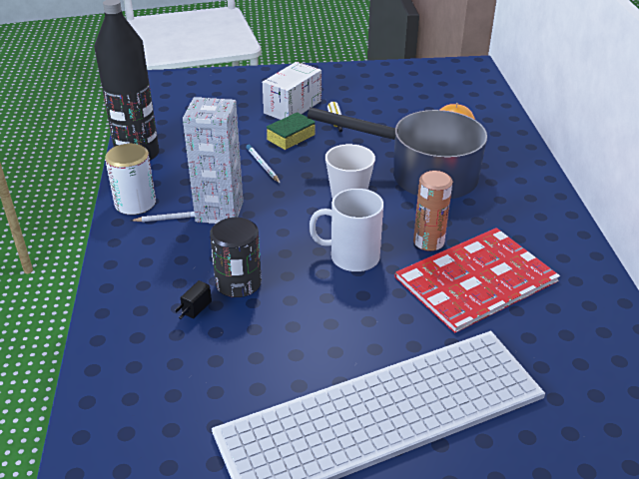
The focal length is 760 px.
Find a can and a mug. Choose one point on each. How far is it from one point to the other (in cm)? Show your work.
Can: at (432, 211), depth ≈ 124.4 cm
Mug: at (353, 233), depth ≈ 121.0 cm
Gap in the image plane ≈ 13.5 cm
Depth gap = 124.4 - 121.0 = 3.4 cm
Straight-line distance = √(gap in the image plane² + depth gap²) = √(13.5² + 3.4²) = 13.9 cm
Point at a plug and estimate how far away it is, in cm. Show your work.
Pixel: (195, 299)
Opposite edges: (179, 316), (209, 286)
Apparent span = √((209 - 179)² + (316 - 286)²) = 42 px
Actual span ≈ 6.7 cm
Distance from the camera = focal length × actual span / apparent span = 760 × 6.7 / 42 = 121.2 cm
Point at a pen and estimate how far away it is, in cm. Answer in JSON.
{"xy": [165, 217], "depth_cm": 136.2}
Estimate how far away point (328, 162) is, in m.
1.387
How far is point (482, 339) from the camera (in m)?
1.117
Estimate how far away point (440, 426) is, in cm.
99.9
